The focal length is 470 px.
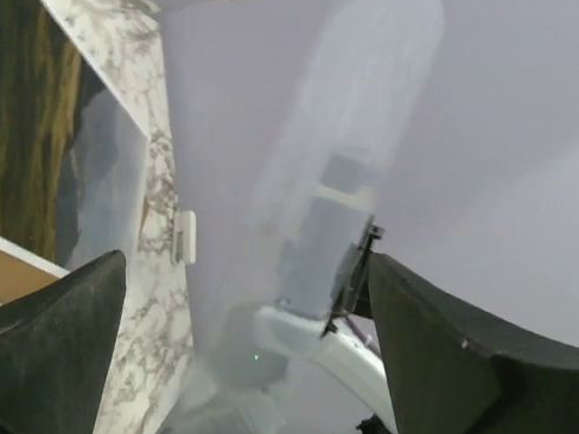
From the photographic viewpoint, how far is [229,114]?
924mm

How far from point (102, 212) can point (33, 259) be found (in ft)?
0.505

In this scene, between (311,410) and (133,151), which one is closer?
(133,151)

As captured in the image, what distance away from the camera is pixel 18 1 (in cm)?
46.7

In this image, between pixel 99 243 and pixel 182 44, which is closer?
pixel 99 243

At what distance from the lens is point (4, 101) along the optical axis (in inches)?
17.40

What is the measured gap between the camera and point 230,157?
0.936 m

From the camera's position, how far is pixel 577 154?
843 millimetres

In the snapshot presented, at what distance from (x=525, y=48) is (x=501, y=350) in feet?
2.968

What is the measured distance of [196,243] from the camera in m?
0.961

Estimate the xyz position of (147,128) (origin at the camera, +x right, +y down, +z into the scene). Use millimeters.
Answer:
(-248, -154, 796)

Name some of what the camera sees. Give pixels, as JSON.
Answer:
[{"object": "clear sheet", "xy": [358, 91]}]

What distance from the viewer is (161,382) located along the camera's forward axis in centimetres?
79.0

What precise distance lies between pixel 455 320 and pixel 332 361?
499 millimetres

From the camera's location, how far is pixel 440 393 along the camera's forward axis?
0.088 meters

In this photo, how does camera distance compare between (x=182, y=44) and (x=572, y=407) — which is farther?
(x=182, y=44)

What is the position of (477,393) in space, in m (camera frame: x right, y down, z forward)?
(0.029, 0.027, 0.073)

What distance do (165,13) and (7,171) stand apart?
0.590 metres
